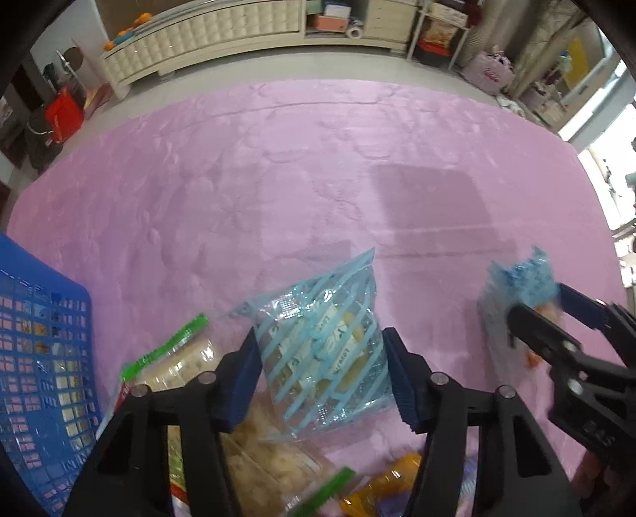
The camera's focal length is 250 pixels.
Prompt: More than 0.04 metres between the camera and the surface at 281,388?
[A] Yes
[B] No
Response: A

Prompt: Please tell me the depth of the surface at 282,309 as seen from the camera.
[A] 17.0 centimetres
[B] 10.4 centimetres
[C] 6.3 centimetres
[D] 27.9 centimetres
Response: B

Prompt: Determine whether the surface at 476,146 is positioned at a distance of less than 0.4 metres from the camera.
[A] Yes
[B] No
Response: A

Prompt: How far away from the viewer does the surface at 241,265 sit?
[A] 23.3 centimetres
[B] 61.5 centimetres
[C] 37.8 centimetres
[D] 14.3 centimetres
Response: D

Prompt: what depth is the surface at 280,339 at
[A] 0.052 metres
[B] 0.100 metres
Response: B

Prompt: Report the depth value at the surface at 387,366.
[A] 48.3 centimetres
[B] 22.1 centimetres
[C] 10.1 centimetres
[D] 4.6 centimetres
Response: C

